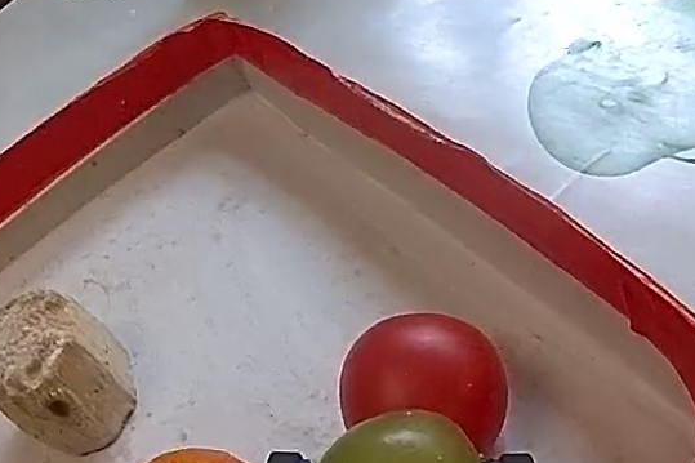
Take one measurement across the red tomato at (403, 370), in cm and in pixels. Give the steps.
Actual span ≈ 3.1 cm
Edges: (345, 358), (510, 394)
Span in the image = √((510 - 345)² + (394 - 358)²) = 169 px
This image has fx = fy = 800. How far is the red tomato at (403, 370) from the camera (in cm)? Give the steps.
Depth = focal length · actual span / span in the image = 800 · 3.1 / 169 = 14.7 cm
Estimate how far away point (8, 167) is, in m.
0.23
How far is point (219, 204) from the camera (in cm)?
22.6
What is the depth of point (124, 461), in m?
0.18
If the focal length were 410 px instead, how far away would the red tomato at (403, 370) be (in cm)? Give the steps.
Depth = focal length · actual span / span in the image = 410 · 3.1 / 169 = 7.5 cm
